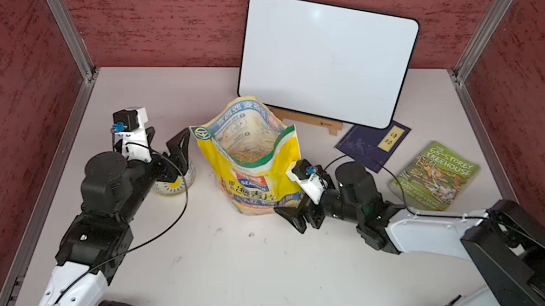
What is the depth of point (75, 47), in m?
1.185
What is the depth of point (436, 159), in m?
0.998
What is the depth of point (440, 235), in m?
0.557
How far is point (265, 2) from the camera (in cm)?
97.3
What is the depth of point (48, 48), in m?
1.050
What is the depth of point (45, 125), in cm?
103.5
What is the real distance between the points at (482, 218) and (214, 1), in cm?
82.6
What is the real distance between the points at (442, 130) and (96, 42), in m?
1.043
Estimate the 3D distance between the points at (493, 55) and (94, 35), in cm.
116.5
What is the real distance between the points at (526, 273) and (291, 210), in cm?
41.8
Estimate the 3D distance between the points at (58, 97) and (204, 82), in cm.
41.6
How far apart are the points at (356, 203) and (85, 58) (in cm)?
92.8
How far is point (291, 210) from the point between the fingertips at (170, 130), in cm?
29.0
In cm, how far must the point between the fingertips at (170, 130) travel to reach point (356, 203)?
37.2
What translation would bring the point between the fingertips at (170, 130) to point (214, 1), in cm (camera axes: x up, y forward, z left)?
33.5, 33.2, -4.7
